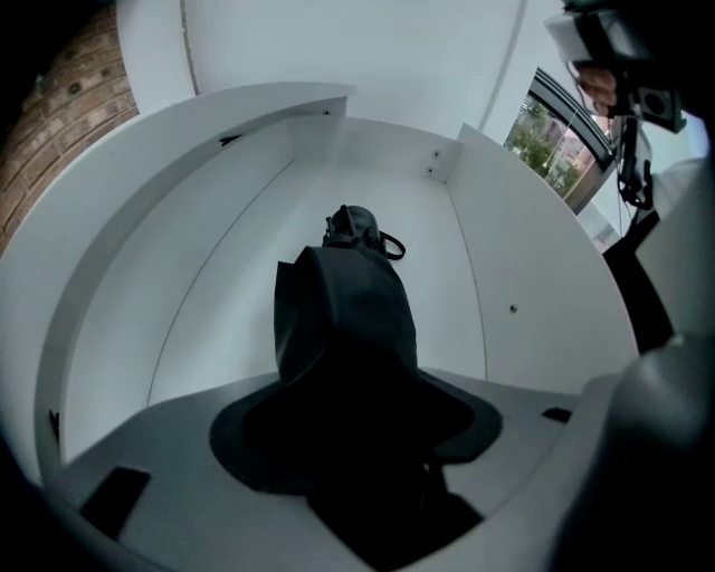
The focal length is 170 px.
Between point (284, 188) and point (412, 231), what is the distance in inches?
7.55

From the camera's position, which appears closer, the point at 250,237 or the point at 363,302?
the point at 363,302

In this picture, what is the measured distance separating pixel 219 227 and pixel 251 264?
0.06m

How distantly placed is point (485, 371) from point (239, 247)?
0.884 feet

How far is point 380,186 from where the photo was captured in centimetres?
23.2

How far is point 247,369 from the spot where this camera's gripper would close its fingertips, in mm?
95

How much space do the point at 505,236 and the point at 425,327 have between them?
0.11m

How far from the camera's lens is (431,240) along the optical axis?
0.18m

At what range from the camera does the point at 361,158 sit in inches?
9.78

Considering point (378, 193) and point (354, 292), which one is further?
point (378, 193)

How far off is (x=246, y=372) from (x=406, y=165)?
350mm

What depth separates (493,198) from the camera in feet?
0.43

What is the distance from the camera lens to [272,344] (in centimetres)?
12.3

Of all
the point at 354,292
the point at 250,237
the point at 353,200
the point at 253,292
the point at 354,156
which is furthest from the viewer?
the point at 354,156

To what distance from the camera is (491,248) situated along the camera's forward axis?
0.13 m

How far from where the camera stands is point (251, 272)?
0.15m

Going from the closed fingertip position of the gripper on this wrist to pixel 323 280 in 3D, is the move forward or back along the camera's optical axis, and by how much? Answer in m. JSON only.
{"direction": "back", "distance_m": 0.049}

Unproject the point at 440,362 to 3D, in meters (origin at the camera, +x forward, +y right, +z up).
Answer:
(0.119, 0.066, -0.061)

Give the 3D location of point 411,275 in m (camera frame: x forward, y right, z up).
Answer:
(0.157, 0.053, 0.010)

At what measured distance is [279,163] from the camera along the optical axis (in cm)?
21.3

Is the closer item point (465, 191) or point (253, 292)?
point (253, 292)

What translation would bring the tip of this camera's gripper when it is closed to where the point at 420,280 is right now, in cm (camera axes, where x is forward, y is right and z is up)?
(4.5, 5.3, 5.8)

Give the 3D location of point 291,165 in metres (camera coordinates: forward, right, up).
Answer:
(0.242, -0.112, 0.205)

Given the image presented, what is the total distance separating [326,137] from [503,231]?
0.953 feet

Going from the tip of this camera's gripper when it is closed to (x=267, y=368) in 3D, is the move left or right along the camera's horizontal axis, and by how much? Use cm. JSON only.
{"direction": "left", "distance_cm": 7.7}

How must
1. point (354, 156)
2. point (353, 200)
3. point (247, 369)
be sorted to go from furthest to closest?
point (354, 156) → point (353, 200) → point (247, 369)

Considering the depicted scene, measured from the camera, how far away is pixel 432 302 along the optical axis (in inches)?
5.70
